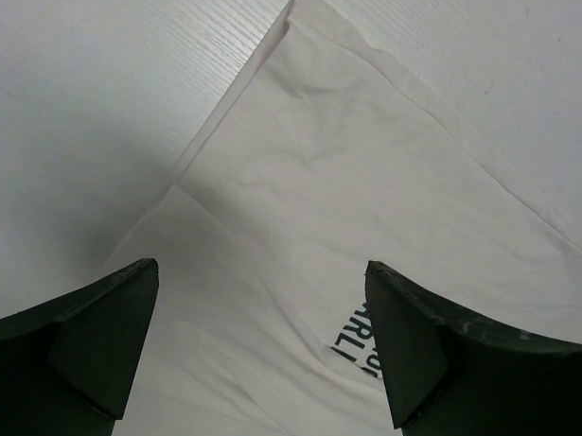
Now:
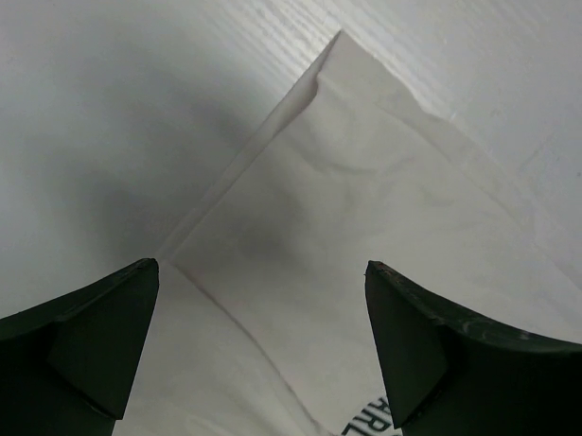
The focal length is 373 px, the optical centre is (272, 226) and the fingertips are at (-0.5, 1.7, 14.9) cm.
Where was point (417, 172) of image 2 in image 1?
[369, 94]
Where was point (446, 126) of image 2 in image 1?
[386, 55]
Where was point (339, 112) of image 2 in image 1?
[306, 46]
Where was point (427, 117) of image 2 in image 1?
[371, 49]
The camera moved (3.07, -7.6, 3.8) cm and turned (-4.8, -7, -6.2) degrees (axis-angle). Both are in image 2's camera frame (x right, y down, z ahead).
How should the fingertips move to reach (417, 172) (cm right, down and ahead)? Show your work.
Match in image 1: (369, 94)
Lens distortion: small
With the camera's turn undone = (369, 94) rotated by (4.8, 7, 6.2) degrees = (441, 66)
Parallax in y = 66 - 172 = -106 px
Pixels from centre = 66 - 226 = -160 px
Depth = (focal length × move down - pixels from centre × move ahead) / parallax = (373 × (-7.6) - (-160) × 3.8) / (-106) = (-2834.8 - (-608)) / (-106) = -2226.8 / (-106) = 21.0 cm
Right of the camera = (x - centre x) × depth / focal length = (417 - 272) × 21.0 / 373 = 8.2 cm
Down from the camera = (y - centre y) × depth / focal length = (172 - 226) × 21.0 / 373 = -3.0 cm
From the fingertips = (right, down, depth) - fingertips = (8.2, -3.0, 21.0) - (-0.5, 1.7, 14.9) = (8.7, -4.7, 6.1) cm
Between the fingers? no
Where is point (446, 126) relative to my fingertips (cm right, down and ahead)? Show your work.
Match in image 1: (386, 55)
Lens distortion: small
With the camera's turn undone = (386, 55) rotated by (4.8, 7, 6.2) degrees = (466, 23)
Parallax in y = 23 - 126 = -103 px
Pixels from centre = 23 - 226 = -203 px
Depth = (focal length × move down - pixels from centre × move ahead) / parallax = (373 × (-7.6) - (-203) × 3.8) / (-103) = (-2834.8 - (-771.4)) / (-103) = -2063.4 / (-103) = 20.0 cm
Right of the camera ≈ 9.4 cm
Down from the camera ≈ -5.5 cm
From the fingertips = (right, down, depth) - fingertips = (9.4, -5.5, 20.0) - (-0.5, 1.7, 14.9) = (9.9, -7.2, 5.1) cm
Between the fingers? no
